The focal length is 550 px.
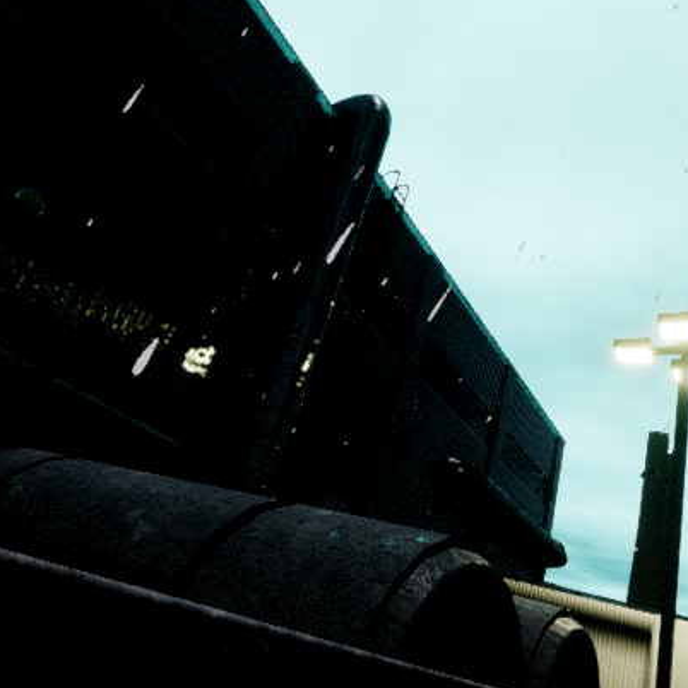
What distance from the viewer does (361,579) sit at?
8.45 feet

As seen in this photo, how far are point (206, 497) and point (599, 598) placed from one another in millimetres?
11027

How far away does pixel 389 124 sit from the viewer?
15187mm

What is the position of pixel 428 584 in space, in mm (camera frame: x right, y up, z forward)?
(395, -1150, 2620)

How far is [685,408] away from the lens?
446 inches

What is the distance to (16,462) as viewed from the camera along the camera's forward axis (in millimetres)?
5349

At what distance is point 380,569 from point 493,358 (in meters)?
22.6

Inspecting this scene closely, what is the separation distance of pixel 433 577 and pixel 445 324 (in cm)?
1857

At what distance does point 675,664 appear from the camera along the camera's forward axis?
1076cm

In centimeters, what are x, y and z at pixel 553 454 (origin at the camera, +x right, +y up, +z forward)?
(1088, -592, 3040)

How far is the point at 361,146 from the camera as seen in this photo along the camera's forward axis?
1442 centimetres

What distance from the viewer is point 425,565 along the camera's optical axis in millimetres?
2726

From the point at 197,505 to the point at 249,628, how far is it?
7.90ft

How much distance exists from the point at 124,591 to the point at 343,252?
489 inches

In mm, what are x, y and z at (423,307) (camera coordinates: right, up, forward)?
(2583, 1185, 19099)

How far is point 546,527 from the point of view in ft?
94.2

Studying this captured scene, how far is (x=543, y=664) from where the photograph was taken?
12.9ft

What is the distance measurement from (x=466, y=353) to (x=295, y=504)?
63.1ft
